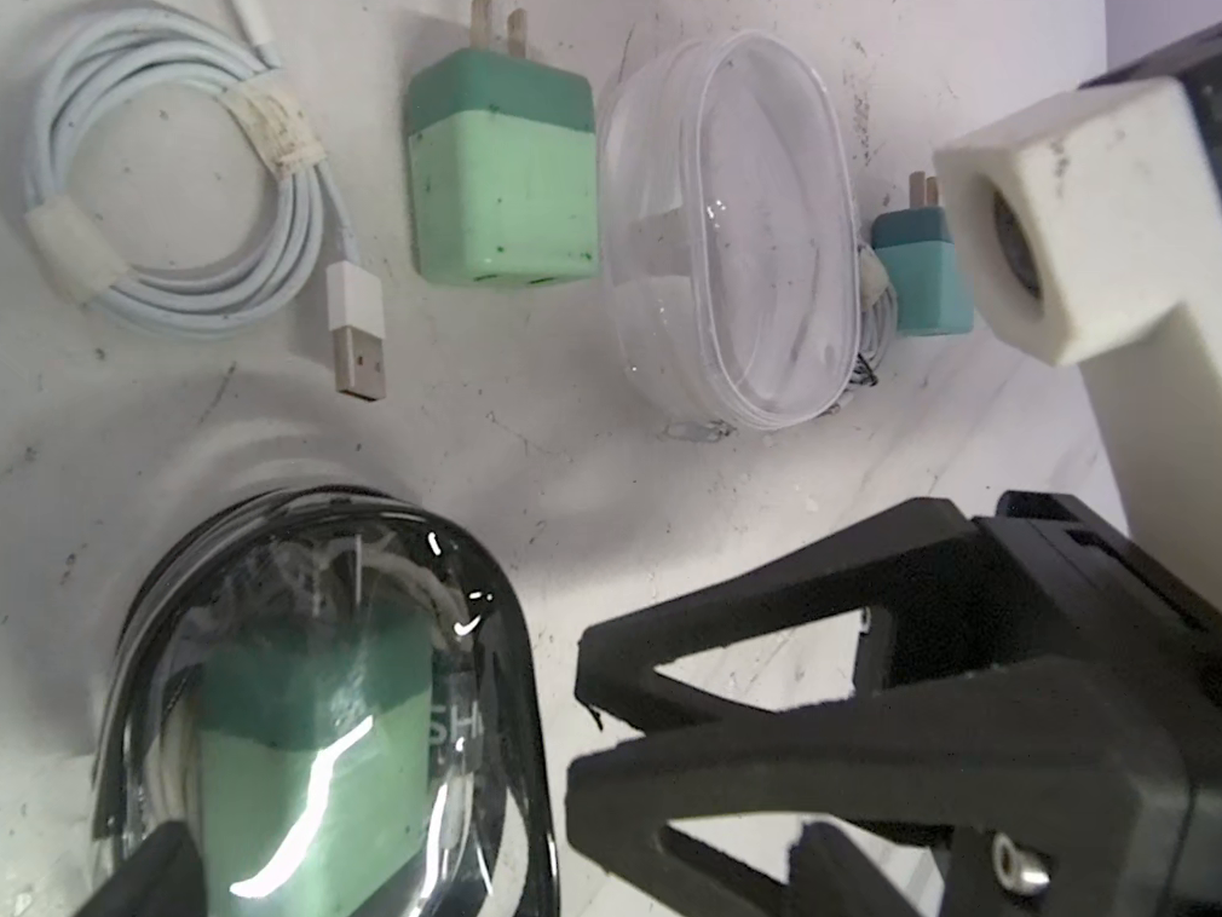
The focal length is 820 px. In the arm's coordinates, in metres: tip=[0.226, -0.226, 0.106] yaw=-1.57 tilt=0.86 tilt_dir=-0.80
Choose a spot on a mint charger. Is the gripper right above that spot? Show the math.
Mint charger: at (500, 183)
Going straight down, the gripper lands at: (323, 766)
Offset right in the image ≈ 0.046 m
Offset up in the image ≈ 0.103 m
Image right, in the arm's axes = (cos(yaw), sin(yaw)) = (cos(-1.57), sin(-1.57)) = (0.001, -1.000)
Image up, in the arm's axes = (-sin(yaw), cos(yaw)) = (1.000, 0.001)
Move = offset right × image right + offset up × image up = 0.046 × (0.001, -1.000) + 0.103 × (1.000, 0.001) = (0.103, -0.046) m
Goal = tip + move = (0.226, -0.226) + (0.103, -0.046) = (0.329, -0.272) m
Length of the move = √(0.103² + (-0.046)²) = 0.113 m
Lined up (within 0.02 m)? 0.113 ≥ 0.02, so no
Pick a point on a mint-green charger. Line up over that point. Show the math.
Mint-green charger: at (309, 796)
Going straight down, the gripper lands at: (323, 766)
Offset right in the image ≈ -0.003 m
Offset up in the image ≈ -0.004 m
Image right, in the arm's axes = (cos(yaw), sin(yaw)) = (cos(-1.57), sin(-1.57)) = (0.001, -1.000)
Image up, in the arm's axes = (-sin(yaw), cos(yaw)) = (1.000, 0.001)
Move = offset right × image right + offset up × image up = -0.003 × (0.001, -1.000) + (-0.004) × (1.000, 0.001) = (-0.004, 0.003) m
Goal = tip + move = (0.226, -0.226) + (-0.004, 0.003) = (0.222, -0.223) m
Length of the move = √((-0.004)² + 0.003²) = 0.005 m
Lined up before the move (within 0.02 m)? 0.005 < 0.02, so yes
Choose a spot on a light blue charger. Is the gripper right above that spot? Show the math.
Light blue charger: at (920, 282)
Going straight down, the gripper lands at: (323, 766)
Offset right in the image ≈ 0.264 m
Offset up in the image ≈ 0.116 m
Image right, in the arm's axes = (cos(yaw), sin(yaw)) = (cos(-1.57), sin(-1.57)) = (0.001, -1.000)
Image up, in the arm's axes = (-sin(yaw), cos(yaw)) = (1.000, 0.001)
Move = offset right × image right + offset up × image up = 0.264 × (0.001, -1.000) + 0.116 × (1.000, 0.001) = (0.116, -0.264) m
Goal = tip + move = (0.226, -0.226) + (0.116, -0.264) = (0.342, -0.490) m
Length of the move = √(0.116² + (-0.264)²) = 0.288 m
Lined up (within 0.02 m)? 0.288 ≥ 0.02, so no
